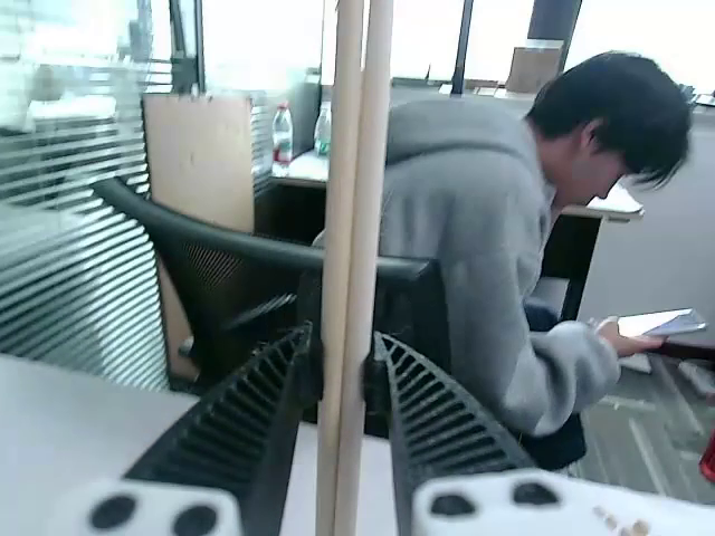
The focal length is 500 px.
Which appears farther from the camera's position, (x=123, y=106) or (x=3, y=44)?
(x=123, y=106)

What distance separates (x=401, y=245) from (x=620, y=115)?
0.383 meters

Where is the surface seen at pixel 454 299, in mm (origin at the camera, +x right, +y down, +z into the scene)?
(119, 44, 694)

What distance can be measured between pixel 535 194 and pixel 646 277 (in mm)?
1667

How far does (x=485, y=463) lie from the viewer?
0.270ft

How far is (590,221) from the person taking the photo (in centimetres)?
178.3

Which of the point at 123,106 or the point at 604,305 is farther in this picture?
the point at 604,305

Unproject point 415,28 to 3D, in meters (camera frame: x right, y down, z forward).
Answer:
(0.197, -0.999, 2.105)

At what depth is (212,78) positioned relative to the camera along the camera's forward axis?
1.320m

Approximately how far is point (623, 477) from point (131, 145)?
1620 millimetres

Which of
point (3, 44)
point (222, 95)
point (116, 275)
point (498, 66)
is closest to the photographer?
point (3, 44)

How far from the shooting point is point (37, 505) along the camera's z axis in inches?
16.22

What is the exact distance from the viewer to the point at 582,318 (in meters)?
2.208

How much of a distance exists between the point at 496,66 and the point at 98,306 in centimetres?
178.4

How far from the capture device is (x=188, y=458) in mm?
83

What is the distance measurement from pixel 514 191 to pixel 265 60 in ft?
3.891

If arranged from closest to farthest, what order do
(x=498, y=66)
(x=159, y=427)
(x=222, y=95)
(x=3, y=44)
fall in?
1. (x=159, y=427)
2. (x=3, y=44)
3. (x=222, y=95)
4. (x=498, y=66)

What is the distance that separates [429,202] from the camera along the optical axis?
2.312 feet

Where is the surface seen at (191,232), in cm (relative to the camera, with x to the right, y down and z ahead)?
(-17.4, -3.5, 50.0)

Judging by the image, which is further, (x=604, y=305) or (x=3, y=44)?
(x=604, y=305)

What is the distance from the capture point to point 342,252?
0.402ft

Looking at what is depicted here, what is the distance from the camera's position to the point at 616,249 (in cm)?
207.2

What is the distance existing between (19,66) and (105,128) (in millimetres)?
204
